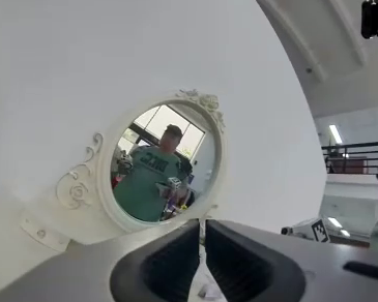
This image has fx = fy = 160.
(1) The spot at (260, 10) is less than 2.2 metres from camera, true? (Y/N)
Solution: Y.
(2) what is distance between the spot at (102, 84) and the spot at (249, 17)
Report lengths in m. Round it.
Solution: They're about 1.26 metres apart.
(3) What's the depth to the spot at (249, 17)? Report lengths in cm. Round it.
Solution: Around 98 centimetres.
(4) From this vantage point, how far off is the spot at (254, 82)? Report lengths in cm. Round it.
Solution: Looks like 91 centimetres.
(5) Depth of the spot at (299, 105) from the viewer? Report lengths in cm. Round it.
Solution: Looks like 119 centimetres.
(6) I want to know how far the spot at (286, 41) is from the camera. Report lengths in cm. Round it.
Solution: That's 339 centimetres.
